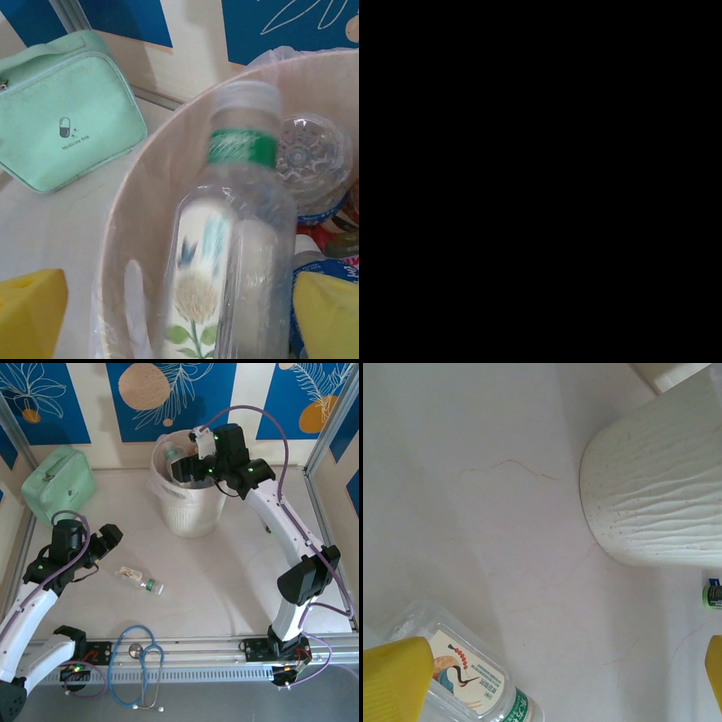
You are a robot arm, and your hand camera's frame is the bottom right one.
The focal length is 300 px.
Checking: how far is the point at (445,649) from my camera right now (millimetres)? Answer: 211 millimetres.
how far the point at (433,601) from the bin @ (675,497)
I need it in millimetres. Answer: 246 millimetres.
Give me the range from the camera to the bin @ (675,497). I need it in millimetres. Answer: 279 millimetres.
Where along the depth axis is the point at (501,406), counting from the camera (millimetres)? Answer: 330 millimetres.
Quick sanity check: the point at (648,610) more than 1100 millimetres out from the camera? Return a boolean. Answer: False
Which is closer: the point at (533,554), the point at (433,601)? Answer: The point at (433,601).
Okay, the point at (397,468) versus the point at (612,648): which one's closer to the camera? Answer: The point at (397,468).
